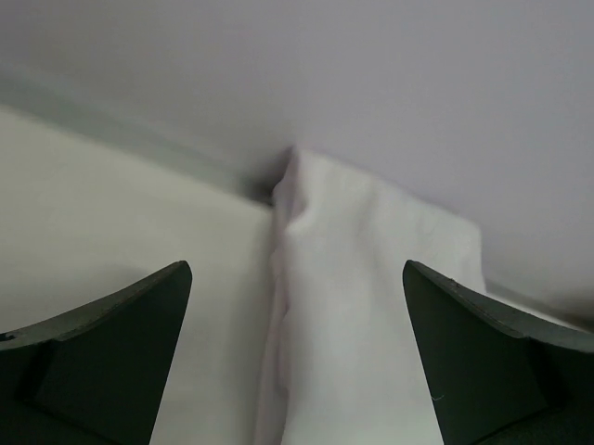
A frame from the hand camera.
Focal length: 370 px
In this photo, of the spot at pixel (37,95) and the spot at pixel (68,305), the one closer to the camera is the spot at pixel (68,305).
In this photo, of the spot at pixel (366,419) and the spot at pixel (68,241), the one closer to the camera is the spot at pixel (68,241).
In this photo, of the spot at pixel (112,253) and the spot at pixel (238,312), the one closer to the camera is the spot at pixel (112,253).
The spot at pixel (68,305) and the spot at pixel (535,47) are 24.6 cm apart.
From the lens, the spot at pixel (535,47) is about 17.5 cm away.
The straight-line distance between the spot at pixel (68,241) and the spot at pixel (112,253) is 2.0 cm.
